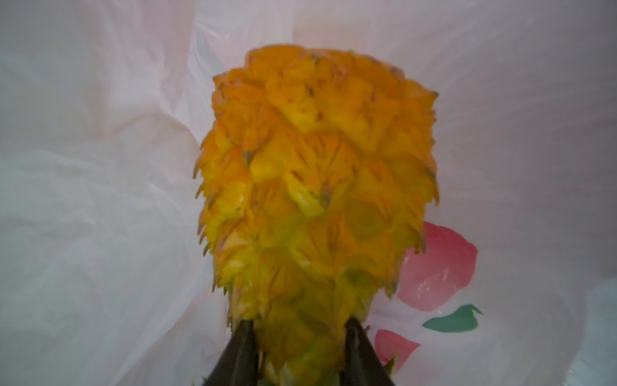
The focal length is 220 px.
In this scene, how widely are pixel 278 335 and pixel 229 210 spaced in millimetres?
42

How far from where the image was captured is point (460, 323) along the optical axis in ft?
0.491

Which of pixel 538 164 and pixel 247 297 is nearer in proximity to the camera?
pixel 247 297

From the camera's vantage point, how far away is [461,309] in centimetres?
14.9

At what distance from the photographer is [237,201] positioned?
0.077 meters

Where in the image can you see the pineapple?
(317, 187)

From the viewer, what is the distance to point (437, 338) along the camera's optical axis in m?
0.160

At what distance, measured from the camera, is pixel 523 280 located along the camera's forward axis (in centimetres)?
12.7

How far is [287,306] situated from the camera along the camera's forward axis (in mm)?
70

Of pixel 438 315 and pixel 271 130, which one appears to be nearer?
pixel 271 130

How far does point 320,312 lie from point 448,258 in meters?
0.132

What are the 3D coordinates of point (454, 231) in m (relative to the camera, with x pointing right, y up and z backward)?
(0.110, -0.025, -0.153)

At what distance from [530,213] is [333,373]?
0.141 metres

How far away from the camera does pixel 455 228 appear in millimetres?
152

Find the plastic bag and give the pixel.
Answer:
(100,167)

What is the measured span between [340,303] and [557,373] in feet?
0.472

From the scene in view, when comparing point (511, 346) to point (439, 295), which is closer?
point (511, 346)

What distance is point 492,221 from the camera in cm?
13.8

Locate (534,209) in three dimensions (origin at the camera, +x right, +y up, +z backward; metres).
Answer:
(0.135, -0.009, -0.123)
